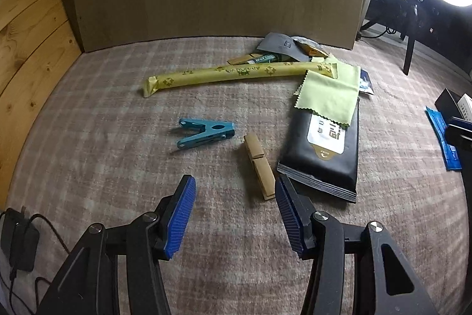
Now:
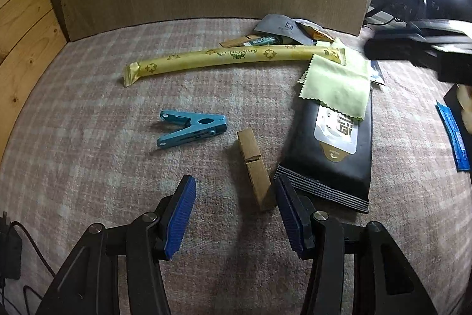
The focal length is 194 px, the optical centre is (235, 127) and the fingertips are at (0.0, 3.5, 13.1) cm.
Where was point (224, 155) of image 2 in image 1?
[233, 155]
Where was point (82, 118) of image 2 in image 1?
[104, 123]
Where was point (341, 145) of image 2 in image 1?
[330, 147]
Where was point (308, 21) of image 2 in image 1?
[305, 38]
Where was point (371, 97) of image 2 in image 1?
[358, 106]
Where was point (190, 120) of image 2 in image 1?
[205, 127]
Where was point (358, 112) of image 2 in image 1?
[345, 119]
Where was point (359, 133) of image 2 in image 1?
[346, 136]
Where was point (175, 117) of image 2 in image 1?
[192, 124]
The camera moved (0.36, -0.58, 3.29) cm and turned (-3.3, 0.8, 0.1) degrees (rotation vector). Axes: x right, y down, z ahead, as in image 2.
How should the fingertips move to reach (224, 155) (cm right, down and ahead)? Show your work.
Same point in image 1: (233, 155)
Lens distortion: too large to triangulate
Depth by eye ≈ 14.1 cm
Right of the camera = (x - centre x) · depth / focal length = (224 - 235) · 14.1 / 194 = -0.8 cm
Down from the camera = (y - centre y) · depth / focal length = (155 - 127) · 14.1 / 194 = 2.0 cm
Offset = (right, down, depth) - fingertips = (-0.8, 2.0, 14.1) - (0.0, 3.5, 13.1) = (-0.8, -1.5, 1.0) cm
Would the fingertips close on that exact spot? maybe
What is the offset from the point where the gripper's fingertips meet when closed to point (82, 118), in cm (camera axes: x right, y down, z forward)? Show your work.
Same point in image 1: (104, 123)
Lens distortion: too large to triangulate
Depth by eye ≈ 15.7 cm
Right of the camera ≈ -16.2 cm
Down from the camera ≈ -0.9 cm
Offset = (right, down, depth) - fingertips = (-16.2, -0.9, 15.7) - (0.0, 3.5, 13.1) = (-16.2, -4.4, 2.6) cm
Would the fingertips close on that exact spot? no
